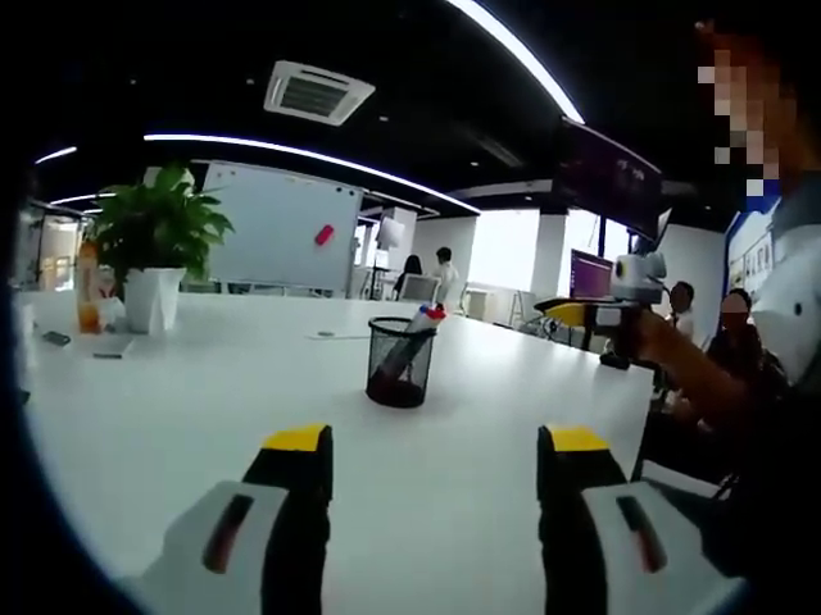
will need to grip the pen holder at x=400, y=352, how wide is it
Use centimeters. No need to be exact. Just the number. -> 7
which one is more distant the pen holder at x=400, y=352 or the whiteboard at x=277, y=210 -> whiteboard
